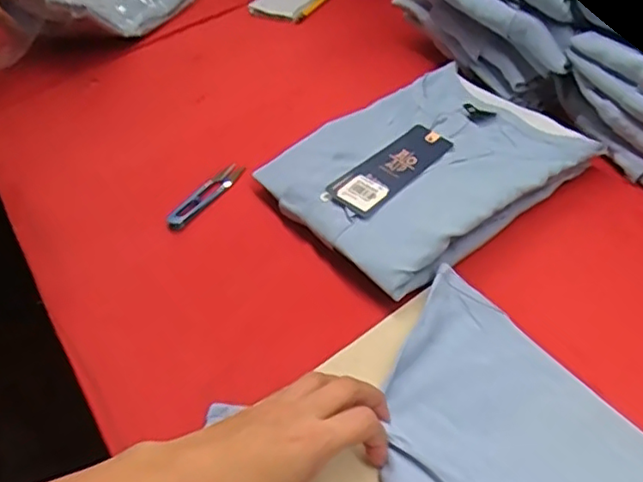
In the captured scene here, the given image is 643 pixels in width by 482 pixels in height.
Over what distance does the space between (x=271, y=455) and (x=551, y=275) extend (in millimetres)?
287

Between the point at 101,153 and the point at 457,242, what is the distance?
0.443 metres

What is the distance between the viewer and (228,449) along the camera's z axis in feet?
1.149

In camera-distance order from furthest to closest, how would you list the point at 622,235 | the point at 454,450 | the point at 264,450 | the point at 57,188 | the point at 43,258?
the point at 57,188, the point at 43,258, the point at 622,235, the point at 454,450, the point at 264,450

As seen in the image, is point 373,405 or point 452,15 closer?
point 373,405

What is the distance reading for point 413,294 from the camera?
19.61 inches

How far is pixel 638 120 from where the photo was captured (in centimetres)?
52.8

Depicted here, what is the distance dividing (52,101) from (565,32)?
0.632 m

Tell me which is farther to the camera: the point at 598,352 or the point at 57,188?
the point at 57,188

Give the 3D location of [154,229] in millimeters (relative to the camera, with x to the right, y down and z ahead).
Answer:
(-164, -11, 608)

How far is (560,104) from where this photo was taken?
2.072ft

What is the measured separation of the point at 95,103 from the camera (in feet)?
2.633

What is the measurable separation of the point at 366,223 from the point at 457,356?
0.137 meters

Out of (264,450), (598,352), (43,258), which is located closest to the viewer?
(264,450)

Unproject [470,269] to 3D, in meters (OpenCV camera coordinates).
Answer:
(0.123, 0.024, 0.514)

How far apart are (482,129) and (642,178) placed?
14.8 centimetres

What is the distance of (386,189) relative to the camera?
0.542m

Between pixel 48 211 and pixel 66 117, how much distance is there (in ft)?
0.663

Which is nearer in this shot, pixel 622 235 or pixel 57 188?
pixel 622 235

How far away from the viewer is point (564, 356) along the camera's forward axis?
1.555ft

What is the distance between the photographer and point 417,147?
1.874ft

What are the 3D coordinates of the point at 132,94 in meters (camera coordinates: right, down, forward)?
(-0.245, -0.190, 0.807)

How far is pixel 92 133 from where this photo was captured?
0.768 meters
